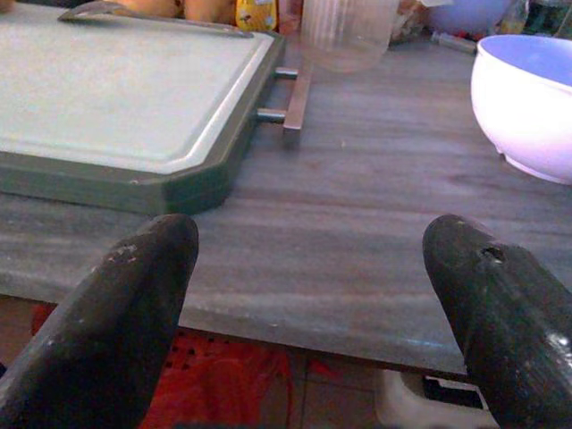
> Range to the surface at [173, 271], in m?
~0.083 metres
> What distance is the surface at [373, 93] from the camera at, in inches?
~12.7 inches
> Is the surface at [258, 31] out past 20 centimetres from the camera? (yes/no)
yes
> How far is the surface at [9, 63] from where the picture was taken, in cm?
~24.7 centimetres
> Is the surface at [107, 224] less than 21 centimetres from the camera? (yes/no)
yes
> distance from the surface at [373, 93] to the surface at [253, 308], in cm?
~24.8 centimetres
